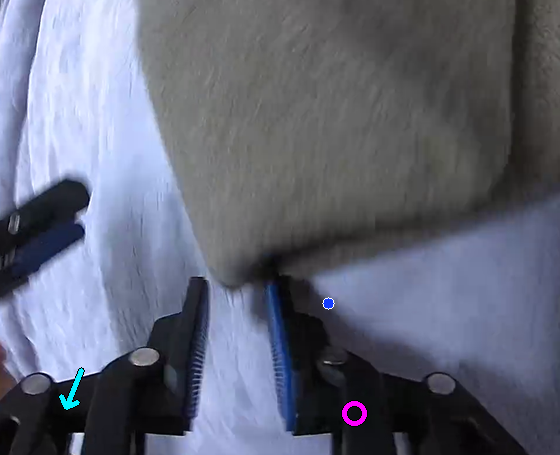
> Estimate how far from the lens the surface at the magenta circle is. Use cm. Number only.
6.1
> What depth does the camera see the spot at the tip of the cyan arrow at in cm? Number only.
5.9
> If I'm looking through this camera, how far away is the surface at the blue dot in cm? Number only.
11.1
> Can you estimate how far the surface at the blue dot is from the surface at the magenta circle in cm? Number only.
5.2
